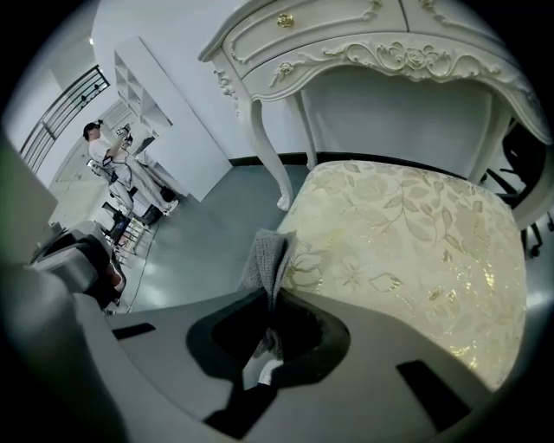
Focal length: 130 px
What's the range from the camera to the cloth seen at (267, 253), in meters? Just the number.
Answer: 0.104
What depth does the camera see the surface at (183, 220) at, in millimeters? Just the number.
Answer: 1275
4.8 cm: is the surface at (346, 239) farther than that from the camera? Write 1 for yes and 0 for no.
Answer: 1
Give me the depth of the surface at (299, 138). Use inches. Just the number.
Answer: 29.6
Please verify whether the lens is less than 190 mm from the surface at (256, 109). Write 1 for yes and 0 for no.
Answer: 0
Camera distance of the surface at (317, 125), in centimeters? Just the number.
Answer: 62.1
